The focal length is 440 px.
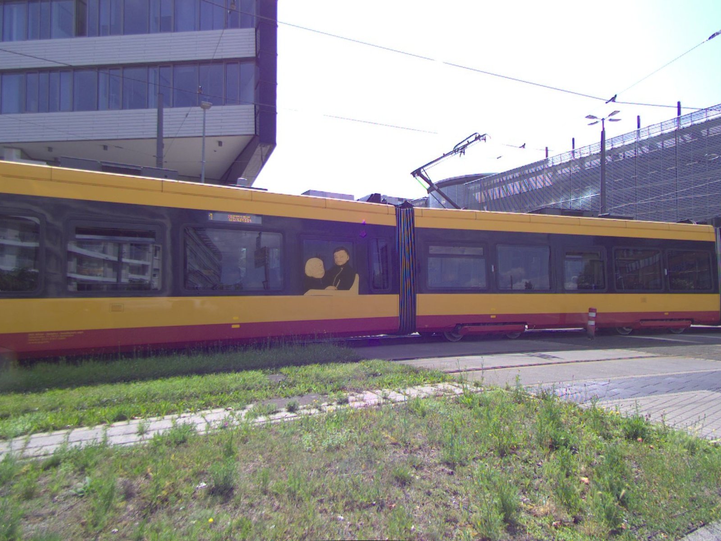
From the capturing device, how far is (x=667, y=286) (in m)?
13.2

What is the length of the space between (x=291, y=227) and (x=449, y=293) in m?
4.34

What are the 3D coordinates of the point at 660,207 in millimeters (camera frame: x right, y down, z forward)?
(41051, -8288, 60052)

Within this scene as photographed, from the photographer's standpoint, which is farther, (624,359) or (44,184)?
(624,359)

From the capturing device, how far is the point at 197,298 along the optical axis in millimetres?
8373

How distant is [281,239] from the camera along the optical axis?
38.9ft

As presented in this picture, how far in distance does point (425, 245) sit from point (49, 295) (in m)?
7.80

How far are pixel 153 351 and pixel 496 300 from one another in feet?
26.7

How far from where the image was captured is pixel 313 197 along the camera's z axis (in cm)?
975

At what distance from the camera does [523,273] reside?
12.5 metres

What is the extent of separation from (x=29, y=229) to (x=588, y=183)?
278 feet

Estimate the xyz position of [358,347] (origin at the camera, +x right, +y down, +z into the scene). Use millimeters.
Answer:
(-29, 1614, 9689)

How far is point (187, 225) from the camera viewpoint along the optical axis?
839 centimetres

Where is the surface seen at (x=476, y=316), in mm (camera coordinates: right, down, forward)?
(2997, 1144, 11413)

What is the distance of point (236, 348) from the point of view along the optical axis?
8.59m

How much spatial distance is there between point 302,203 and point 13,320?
536cm

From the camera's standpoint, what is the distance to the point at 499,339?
1096cm

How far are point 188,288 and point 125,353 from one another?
5.51ft

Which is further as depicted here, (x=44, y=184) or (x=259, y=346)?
(x=259, y=346)

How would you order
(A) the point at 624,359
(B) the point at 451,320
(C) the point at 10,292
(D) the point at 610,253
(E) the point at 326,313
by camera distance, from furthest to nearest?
(D) the point at 610,253
(B) the point at 451,320
(E) the point at 326,313
(A) the point at 624,359
(C) the point at 10,292

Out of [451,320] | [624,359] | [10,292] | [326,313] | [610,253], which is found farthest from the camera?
[610,253]

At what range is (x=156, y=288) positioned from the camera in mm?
8014

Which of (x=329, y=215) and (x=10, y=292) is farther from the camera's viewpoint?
(x=329, y=215)
